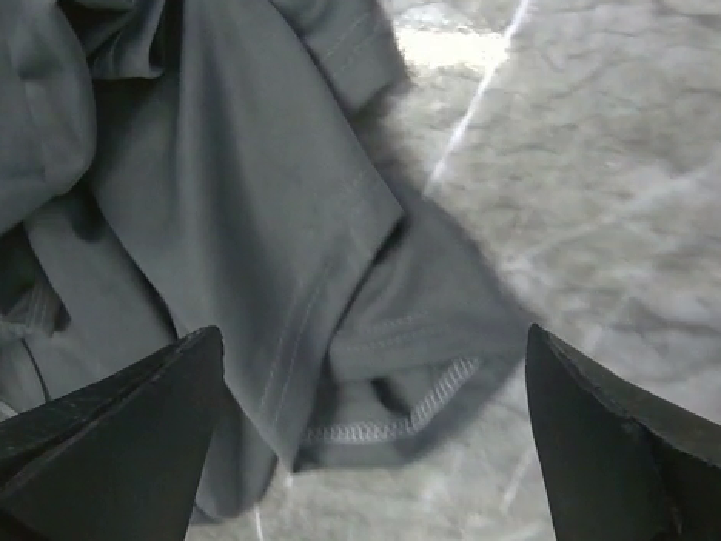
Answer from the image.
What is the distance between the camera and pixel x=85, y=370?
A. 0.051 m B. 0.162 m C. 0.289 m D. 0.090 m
C. 0.289 m
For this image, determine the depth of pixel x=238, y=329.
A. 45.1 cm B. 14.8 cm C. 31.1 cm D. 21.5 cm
D. 21.5 cm
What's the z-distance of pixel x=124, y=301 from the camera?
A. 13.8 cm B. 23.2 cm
B. 23.2 cm
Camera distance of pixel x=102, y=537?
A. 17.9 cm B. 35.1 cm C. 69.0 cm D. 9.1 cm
D. 9.1 cm
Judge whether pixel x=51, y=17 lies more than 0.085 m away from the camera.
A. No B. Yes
B. Yes
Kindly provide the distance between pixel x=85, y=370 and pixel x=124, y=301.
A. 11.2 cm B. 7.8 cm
B. 7.8 cm
